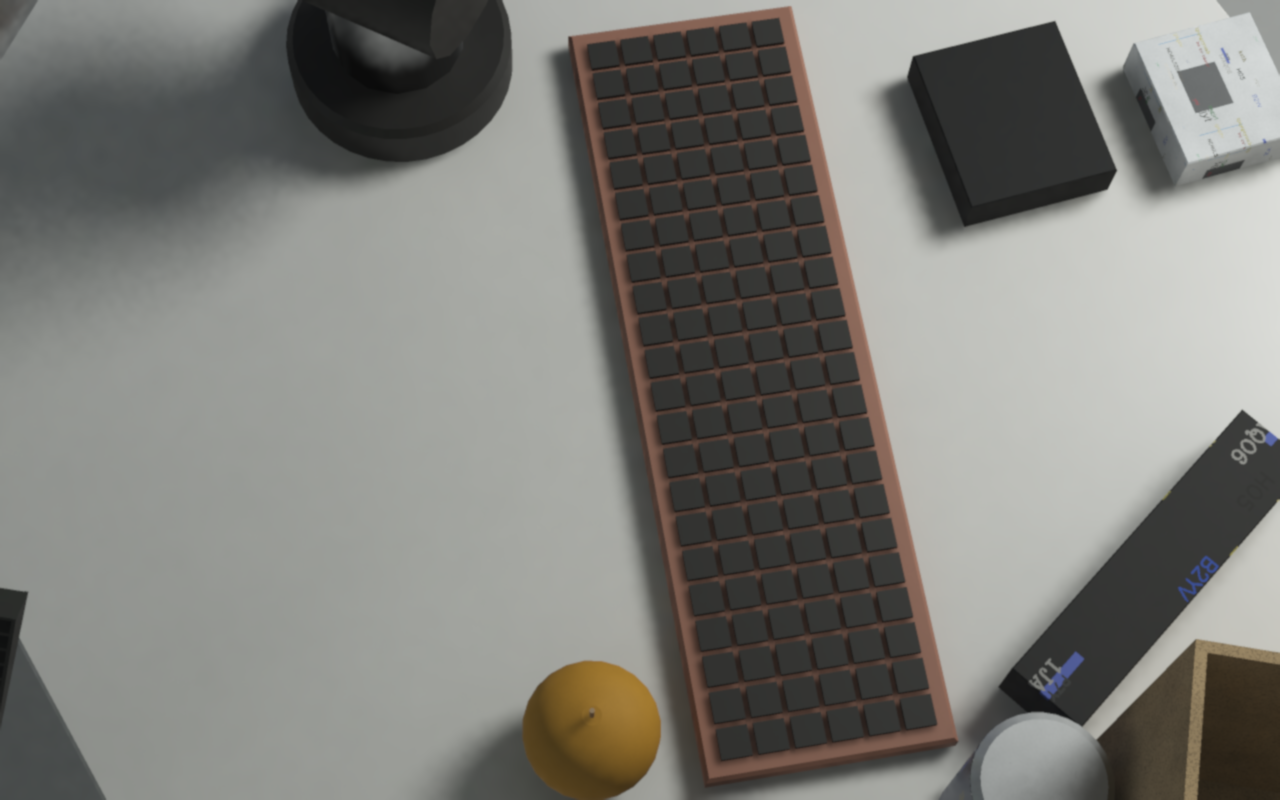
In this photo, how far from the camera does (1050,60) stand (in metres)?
1.250

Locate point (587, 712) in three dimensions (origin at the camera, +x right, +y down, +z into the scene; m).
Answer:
(-0.025, 0.151, 1.069)

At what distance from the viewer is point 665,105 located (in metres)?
1.246

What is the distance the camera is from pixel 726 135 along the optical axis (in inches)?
48.69

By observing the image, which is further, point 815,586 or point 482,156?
point 482,156

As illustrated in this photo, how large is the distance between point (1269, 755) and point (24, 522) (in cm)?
64.1

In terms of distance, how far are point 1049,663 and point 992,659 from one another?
46 mm

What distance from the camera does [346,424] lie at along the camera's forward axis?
3.893 ft

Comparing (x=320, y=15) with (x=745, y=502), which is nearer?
(x=745, y=502)

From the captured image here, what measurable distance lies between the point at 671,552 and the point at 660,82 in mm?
277

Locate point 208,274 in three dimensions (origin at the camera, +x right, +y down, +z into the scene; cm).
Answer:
(-23.7, -6.9, 121.6)

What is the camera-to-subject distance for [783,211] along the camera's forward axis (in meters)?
1.221

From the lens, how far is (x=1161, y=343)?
121.6 centimetres

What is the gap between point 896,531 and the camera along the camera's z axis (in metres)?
1.158

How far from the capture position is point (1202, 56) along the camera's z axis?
125.0 centimetres

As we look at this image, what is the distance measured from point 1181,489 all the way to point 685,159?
323mm
